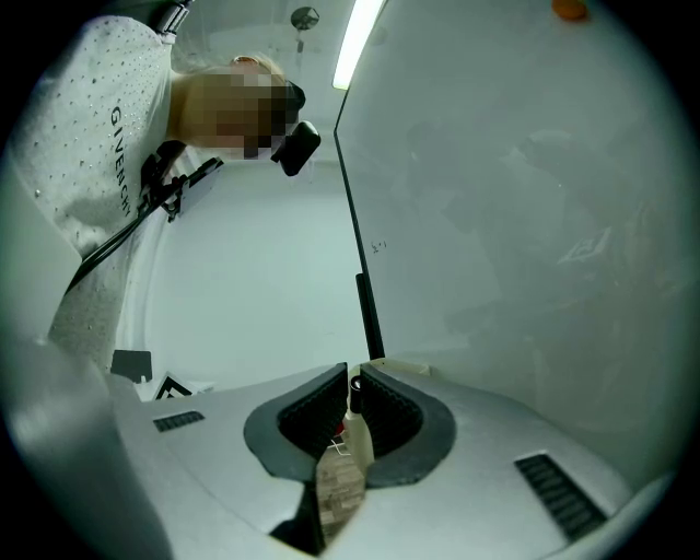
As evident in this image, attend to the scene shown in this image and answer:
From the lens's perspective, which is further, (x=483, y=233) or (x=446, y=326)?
(x=446, y=326)

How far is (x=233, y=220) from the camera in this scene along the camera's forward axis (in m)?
1.643

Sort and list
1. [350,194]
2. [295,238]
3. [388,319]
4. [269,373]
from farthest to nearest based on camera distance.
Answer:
[295,238]
[269,373]
[350,194]
[388,319]

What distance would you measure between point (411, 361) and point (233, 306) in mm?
1707

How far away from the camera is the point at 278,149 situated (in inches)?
8.98

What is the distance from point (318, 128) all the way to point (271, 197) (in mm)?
1178

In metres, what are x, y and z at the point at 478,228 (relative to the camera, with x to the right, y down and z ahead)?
(0.113, -0.045, 0.121)

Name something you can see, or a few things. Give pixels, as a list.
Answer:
- whiteboard marker (358,438)

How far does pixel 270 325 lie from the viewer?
1438mm

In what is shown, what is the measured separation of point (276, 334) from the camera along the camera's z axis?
1428 mm

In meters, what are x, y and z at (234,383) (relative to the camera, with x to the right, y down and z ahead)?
(-1.064, 0.965, 1.192)

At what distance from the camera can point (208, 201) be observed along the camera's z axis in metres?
1.623

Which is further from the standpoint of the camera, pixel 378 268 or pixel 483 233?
pixel 378 268

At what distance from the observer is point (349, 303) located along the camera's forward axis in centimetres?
168.5

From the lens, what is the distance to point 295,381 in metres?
1.339

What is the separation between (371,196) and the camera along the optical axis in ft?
0.954

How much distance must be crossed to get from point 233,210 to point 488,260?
2.330 m

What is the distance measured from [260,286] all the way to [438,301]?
167.1 centimetres
